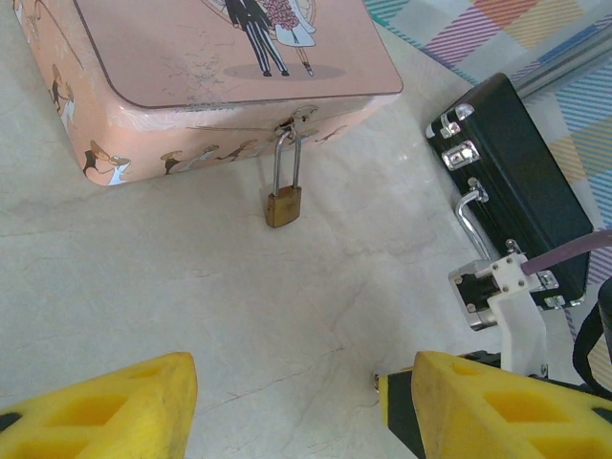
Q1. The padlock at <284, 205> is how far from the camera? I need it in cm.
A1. 28.3 cm

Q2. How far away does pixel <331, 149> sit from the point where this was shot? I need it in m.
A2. 0.370 m

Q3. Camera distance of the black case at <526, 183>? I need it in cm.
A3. 47.5 cm

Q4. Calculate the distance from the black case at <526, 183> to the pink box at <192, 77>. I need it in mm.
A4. 447 mm

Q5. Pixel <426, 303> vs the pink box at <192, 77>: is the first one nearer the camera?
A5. no

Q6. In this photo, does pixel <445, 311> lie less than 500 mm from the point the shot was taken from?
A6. yes

